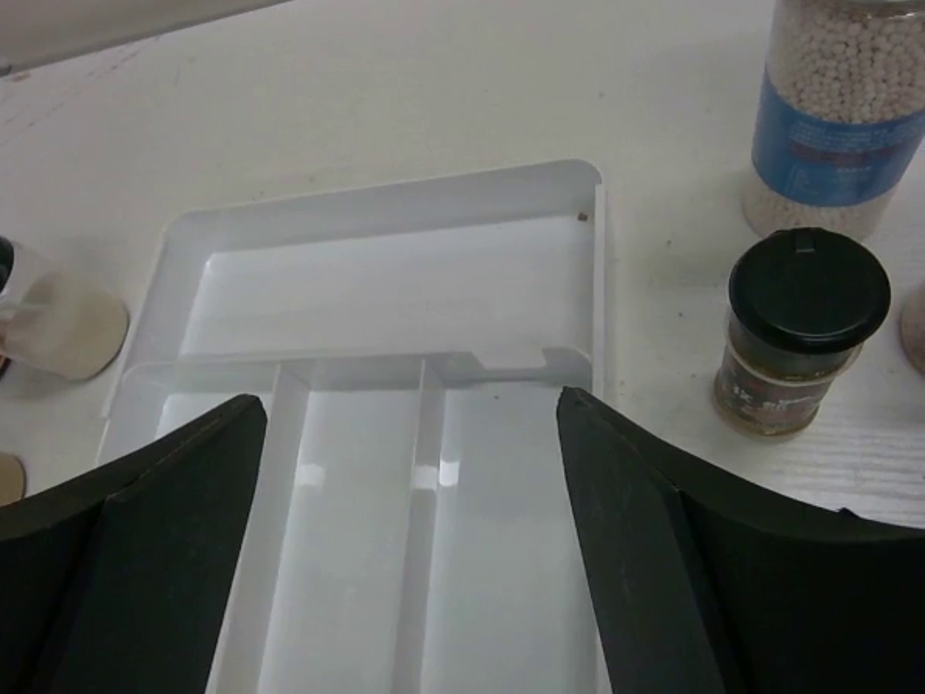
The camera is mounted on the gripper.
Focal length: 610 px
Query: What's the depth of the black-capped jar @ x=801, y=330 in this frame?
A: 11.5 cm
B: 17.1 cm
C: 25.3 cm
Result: B
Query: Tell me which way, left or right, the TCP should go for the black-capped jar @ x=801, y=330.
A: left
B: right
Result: B
